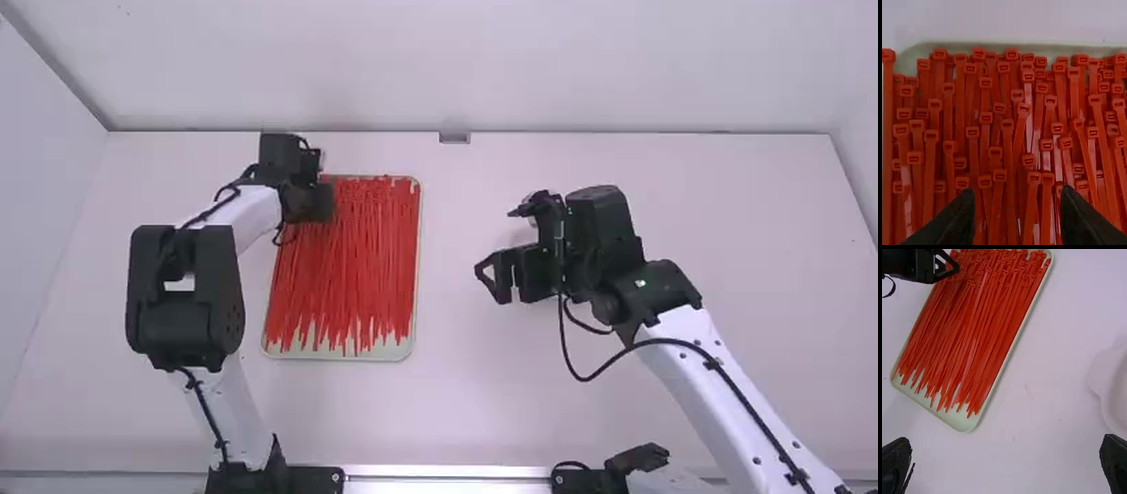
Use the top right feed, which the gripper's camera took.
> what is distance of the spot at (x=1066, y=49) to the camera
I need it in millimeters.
Roughly 153 mm from the viewpoint.
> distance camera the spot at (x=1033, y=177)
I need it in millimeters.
That's 137 mm.
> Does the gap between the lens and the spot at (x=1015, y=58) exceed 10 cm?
Yes.
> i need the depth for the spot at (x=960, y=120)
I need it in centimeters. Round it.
The depth is 14 cm.
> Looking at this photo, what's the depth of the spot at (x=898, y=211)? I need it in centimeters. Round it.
It's 13 cm away.
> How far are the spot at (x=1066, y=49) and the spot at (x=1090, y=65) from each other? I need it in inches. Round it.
Approximately 1 in.
